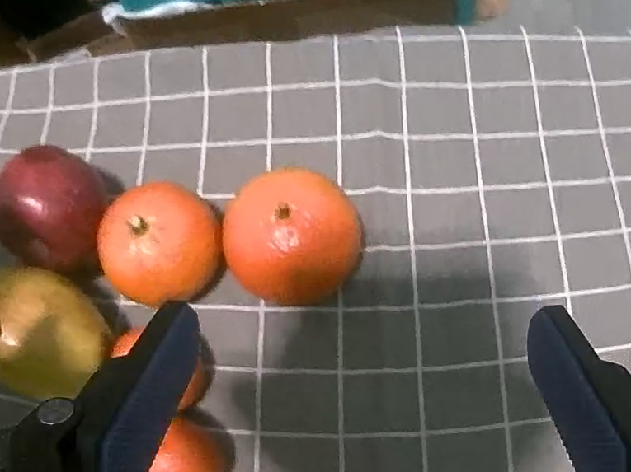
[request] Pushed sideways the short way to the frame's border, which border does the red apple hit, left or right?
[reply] left
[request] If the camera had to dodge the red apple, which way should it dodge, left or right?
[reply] right
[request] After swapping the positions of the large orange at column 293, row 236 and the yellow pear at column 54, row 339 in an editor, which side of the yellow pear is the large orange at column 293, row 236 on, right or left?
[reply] left
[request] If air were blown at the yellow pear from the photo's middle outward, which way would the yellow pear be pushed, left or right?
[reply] left
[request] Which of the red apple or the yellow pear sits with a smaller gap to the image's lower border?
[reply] the yellow pear
